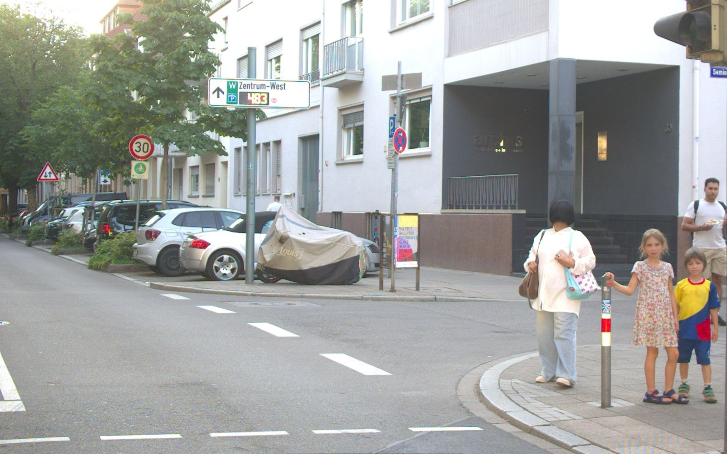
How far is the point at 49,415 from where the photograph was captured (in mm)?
9048

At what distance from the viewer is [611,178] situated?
2668cm

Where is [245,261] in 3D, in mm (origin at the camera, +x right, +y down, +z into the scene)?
(-2230, 742, 24973)

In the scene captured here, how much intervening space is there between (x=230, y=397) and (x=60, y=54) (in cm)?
5391

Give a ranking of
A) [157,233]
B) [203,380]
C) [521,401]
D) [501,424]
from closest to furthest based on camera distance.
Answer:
[501,424], [521,401], [203,380], [157,233]

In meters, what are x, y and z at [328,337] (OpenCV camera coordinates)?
(-0.36, 1.25, 14.17)

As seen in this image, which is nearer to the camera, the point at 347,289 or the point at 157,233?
the point at 347,289

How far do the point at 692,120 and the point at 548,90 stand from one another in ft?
18.0

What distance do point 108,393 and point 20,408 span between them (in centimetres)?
85

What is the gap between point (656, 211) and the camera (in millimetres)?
24979

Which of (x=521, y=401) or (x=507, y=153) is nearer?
(x=521, y=401)

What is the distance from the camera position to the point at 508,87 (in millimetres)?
28464

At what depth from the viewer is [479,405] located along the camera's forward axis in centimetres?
1006

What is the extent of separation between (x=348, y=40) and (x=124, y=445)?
28435 millimetres

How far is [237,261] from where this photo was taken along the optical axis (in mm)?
24620

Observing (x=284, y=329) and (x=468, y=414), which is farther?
(x=284, y=329)

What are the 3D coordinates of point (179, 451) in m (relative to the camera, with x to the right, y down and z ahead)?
(-1.10, 1.38, 7.83)

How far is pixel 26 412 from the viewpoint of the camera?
904 cm

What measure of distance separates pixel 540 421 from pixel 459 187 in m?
19.2

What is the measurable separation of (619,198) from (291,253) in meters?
7.59

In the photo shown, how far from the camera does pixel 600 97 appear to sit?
89.0 ft

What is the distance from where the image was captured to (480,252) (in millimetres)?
26638

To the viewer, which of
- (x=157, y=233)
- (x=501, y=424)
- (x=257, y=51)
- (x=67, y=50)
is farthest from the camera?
(x=67, y=50)
